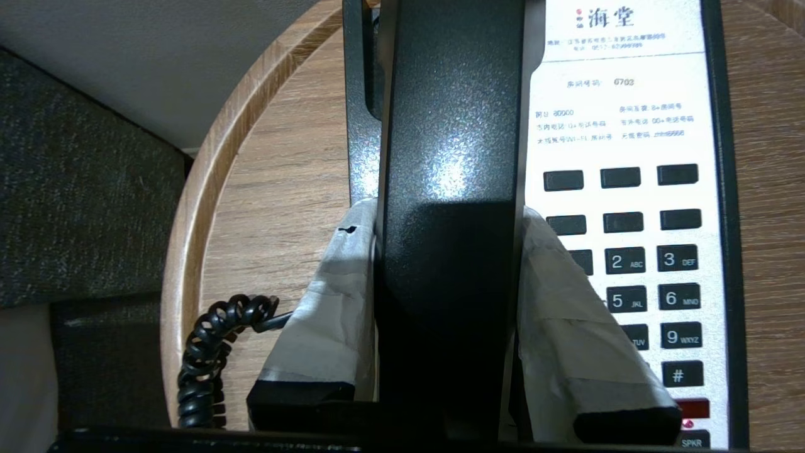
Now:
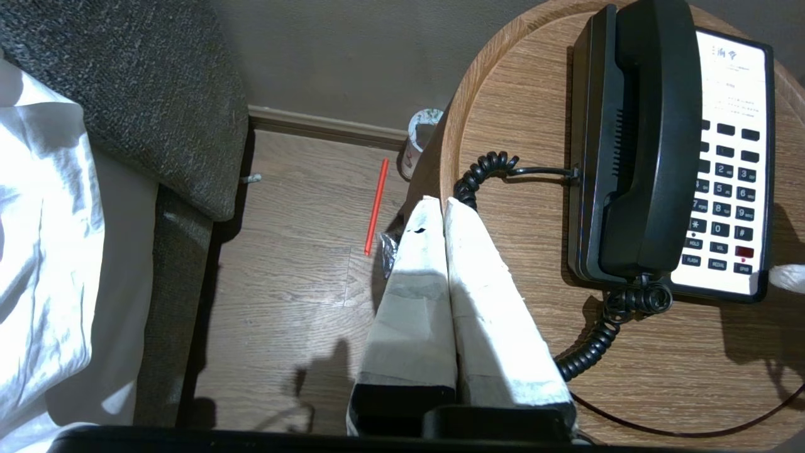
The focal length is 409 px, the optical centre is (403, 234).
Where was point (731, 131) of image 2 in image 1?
[632, 178]
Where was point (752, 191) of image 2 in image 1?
[692, 289]
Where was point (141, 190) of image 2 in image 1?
[2, 323]
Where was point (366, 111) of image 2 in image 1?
hidden
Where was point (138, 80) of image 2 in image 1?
out of view
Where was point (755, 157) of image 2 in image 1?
[692, 218]
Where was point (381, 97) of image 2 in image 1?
hidden
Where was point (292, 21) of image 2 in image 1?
[152, 64]
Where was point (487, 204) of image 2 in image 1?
[248, 368]
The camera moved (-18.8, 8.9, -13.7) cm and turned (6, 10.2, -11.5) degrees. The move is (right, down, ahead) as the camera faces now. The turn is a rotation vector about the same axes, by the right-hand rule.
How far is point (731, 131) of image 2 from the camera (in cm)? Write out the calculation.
Same point in image 1: (632, 178)
Lens distortion: small
Without the rotation = (632, 178) rotated by (-6, -10.2, 11.5) degrees = (546, 260)
Parallax in x = 546 - 731 = -185 px
Pixels from centre = 546 - 403 = 143 px
Depth = (focal length · move right - pixels from centre · move ahead) / parallax = (409 · (-18.8) - 143 · (-13.7)) / (-185) = (-7689.2 - (-1959.1)) / (-185) = -5730.1 / (-185) = 31.0 cm
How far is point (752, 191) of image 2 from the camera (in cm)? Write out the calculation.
Same point in image 1: (692, 289)
Lens distortion: small
Without the rotation = (692, 289) rotated by (-6, -10.2, 11.5) degrees = (581, 372)
Parallax in y = 372 - 191 = 181 px
Pixels from centre = 372 - 234 = 138 px
Depth = (focal length · move down - pixels from centre · move ahead) / parallax = (409 · 8.9 - 138 · (-13.7)) / 181 = (3640.1 - (-1890.6)) / 181 = 5530.7 / 181 = 30.6 cm
